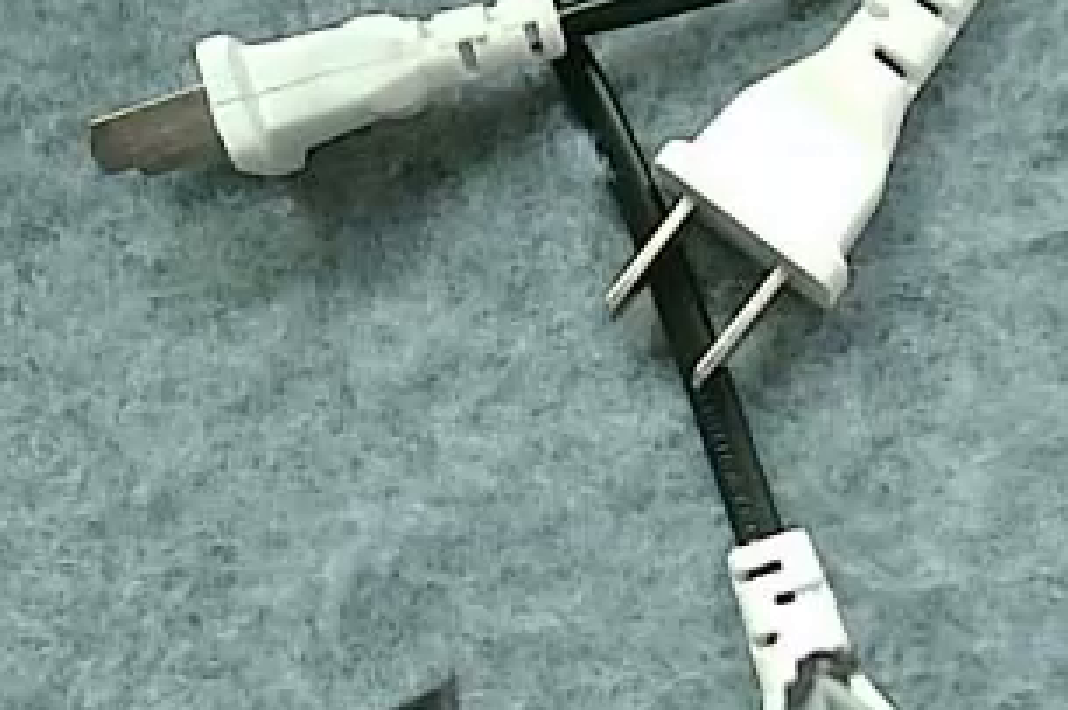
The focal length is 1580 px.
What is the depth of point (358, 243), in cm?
18.7
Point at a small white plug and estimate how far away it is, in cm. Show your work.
Position in the image: (274, 99)
Edge pixels: (92, 127), (501, 69)
Size in pixels = √((501 - 92)² + (127 - 69)²) = 413 px
Physical size ≈ 4.6 cm
Distance from the camera = focal length × physical size / size in pixels = 1580 × 4.6 / 413 = 17.6 cm
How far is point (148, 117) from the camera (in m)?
0.173
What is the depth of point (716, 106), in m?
0.179
